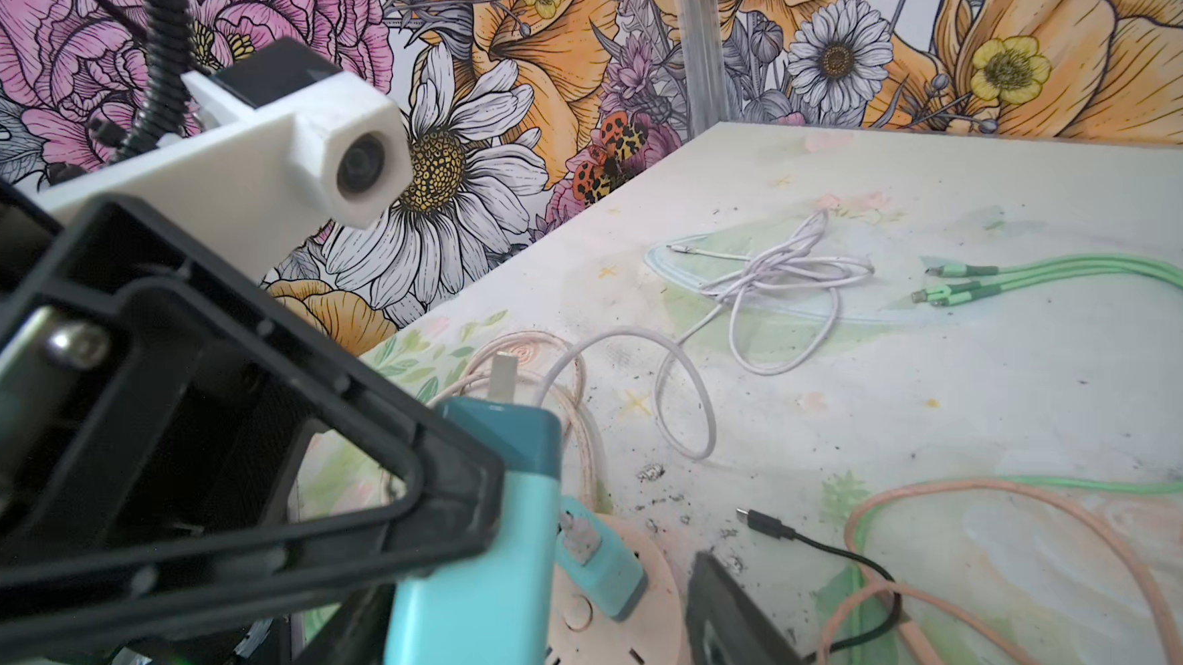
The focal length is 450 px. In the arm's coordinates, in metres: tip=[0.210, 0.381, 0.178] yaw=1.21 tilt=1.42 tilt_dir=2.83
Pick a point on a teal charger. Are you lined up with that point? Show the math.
Teal charger: at (471, 615)
Going straight down, the gripper lands at: (540, 579)
Offset right in the image ≈ -0.003 m
Offset up in the image ≈ -0.014 m
Image right, in the arm's axes = (cos(yaw), sin(yaw)) = (cos(1.21), sin(1.21)) = (0.353, 0.936)
Image up, in the arm's axes = (-sin(yaw), cos(yaw)) = (-0.936, 0.353)
Move = offset right * image right + offset up * image up = -0.003 * (0.353, 0.936) + (-0.014) * (-0.936, 0.353) = (0.012, -0.008) m
New position = tip + move = (0.210, 0.381) + (0.012, -0.008) = (0.222, 0.373) m
Distance to move = sqrt(0.012^2 + (-0.008)^2) = 0.014 m
Lined up (within 0.02 m)? 0.014 < 0.02, so yes
